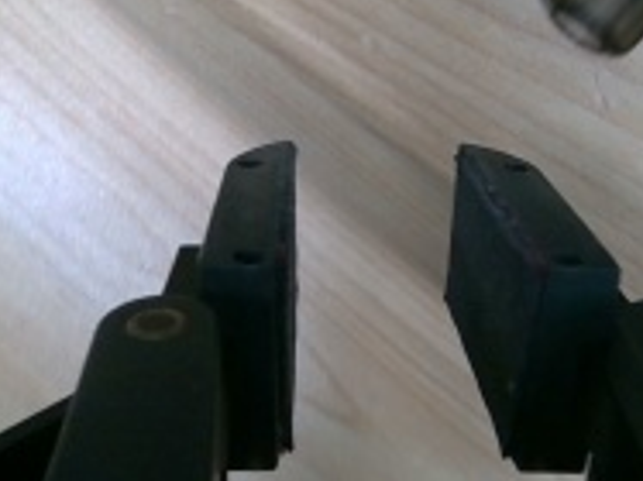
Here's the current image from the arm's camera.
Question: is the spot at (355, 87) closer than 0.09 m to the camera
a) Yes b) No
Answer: b

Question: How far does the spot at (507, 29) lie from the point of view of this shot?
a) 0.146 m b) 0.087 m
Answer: a

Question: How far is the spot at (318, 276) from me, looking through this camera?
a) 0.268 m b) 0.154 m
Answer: b

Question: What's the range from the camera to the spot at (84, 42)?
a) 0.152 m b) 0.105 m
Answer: a

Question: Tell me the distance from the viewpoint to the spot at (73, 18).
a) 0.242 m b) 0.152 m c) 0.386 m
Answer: b

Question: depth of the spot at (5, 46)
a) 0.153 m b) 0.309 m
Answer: a

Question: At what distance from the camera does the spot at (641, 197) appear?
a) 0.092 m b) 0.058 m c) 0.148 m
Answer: c

